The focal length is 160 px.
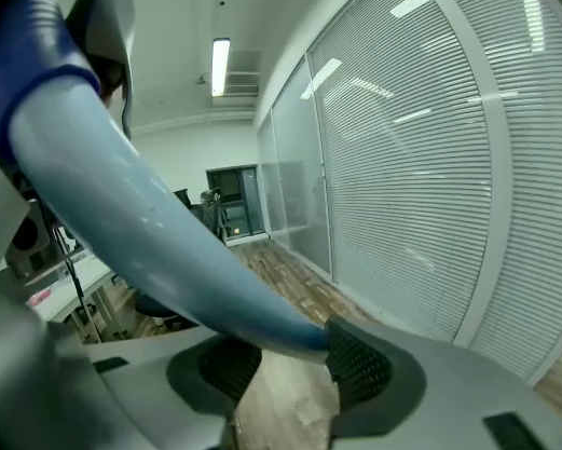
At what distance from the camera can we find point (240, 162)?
3.914 meters

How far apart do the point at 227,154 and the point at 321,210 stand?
124.15 inches

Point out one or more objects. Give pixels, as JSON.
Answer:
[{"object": "pale grey-blue pole", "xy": [140, 230]}]

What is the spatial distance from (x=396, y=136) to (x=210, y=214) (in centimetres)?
202.4

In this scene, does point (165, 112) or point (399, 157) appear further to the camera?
point (165, 112)

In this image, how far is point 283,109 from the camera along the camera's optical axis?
2.052 meters

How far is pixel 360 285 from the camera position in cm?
127.1

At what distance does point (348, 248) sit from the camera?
1.359 meters

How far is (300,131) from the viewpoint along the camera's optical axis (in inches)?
68.73

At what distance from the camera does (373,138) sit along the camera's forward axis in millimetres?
894

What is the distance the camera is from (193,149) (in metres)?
3.499

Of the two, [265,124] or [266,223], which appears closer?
[265,124]

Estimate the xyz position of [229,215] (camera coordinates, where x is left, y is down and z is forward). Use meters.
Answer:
(1.407, -0.272, 4.363)

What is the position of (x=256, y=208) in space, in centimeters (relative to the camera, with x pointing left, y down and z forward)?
(69.8, -45.7, 456.8)

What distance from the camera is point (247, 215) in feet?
14.873

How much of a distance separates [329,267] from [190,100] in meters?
4.296

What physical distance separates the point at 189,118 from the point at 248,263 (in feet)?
11.101
